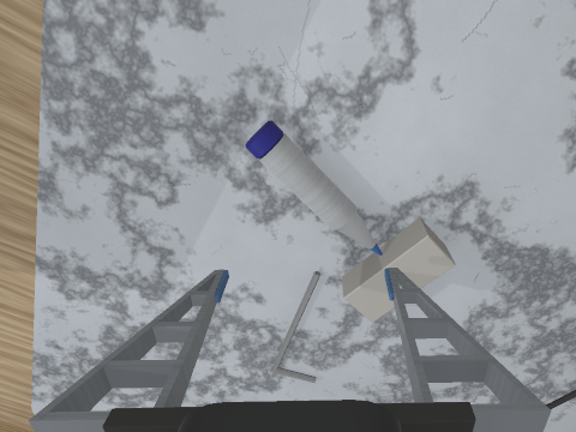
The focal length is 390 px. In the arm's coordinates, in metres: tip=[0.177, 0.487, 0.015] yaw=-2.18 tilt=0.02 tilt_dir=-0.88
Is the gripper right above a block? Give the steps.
Block: at (403, 255)
Spot straight below the gripper: (309, 233)
Error right in the picture ≈ 0.047 m
Error up in the picture ≈ -0.001 m
Picture right, in the arm's axes = (cos(yaw), sin(yaw)) = (cos(-2.18), sin(-2.18)) = (-0.572, -0.820)
Picture up, in the arm's axes = (-sin(yaw), cos(yaw)) = (0.820, -0.572)
Move = error right * picture right + error up * picture up = 0.047 * (-0.572, -0.820) + (-0.001) * (0.820, -0.572) = (-0.028, -0.038) m
Goal = tip + move = (0.177, 0.487) + (-0.028, -0.038) = (0.149, 0.449) m
Length of the move = sqrt((-0.028)^2 + (-0.038)^2) = 0.047 m
Lined up (within 0.02 m)? 0.047 >= 0.02, so no
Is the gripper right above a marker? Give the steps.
Marker: at (309, 183)
Spot straight below the gripper: (309, 233)
Error right in the picture ≈ 0.001 m
Error up in the picture ≈ 0.035 m
Picture right, in the arm's axes = (cos(yaw), sin(yaw)) = (cos(-2.18), sin(-2.18)) = (-0.572, -0.820)
Picture up, in the arm's axes = (-sin(yaw), cos(yaw)) = (0.820, -0.572)
Move = error right * picture right + error up * picture up = 0.001 * (-0.572, -0.820) + 0.035 * (0.820, -0.572) = (0.028, -0.021) m
Goal = tip + move = (0.177, 0.487) + (0.028, -0.021) = (0.205, 0.466) m
Length of the move = sqrt(0.028^2 + (-0.021)^2) = 0.035 m
Lined up (within 0.02 m)? 0.035 >= 0.02, so no
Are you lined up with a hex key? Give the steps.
Hex key: at (291, 334)
Spot straight below the gripper: (309, 233)
Error right in the picture ≈ -0.013 m
Error up in the picture ≈ -0.067 m
Picture right, in the arm's axes = (cos(yaw), sin(yaw)) = (cos(-2.18), sin(-2.18)) = (-0.572, -0.820)
Picture up, in the arm's axes = (-sin(yaw), cos(yaw)) = (0.820, -0.572)
Move = error right * picture right + error up * picture up = -0.013 * (-0.572, -0.820) + (-0.067) * (0.820, -0.572) = (-0.048, 0.049) m
Goal = tip + move = (0.177, 0.487) + (-0.048, 0.049) = (0.129, 0.536) m
Length of the move = sqrt((-0.048)^2 + 0.049^2) = 0.069 m
Lined up (within 0.02 m)? 0.069 >= 0.02, so no
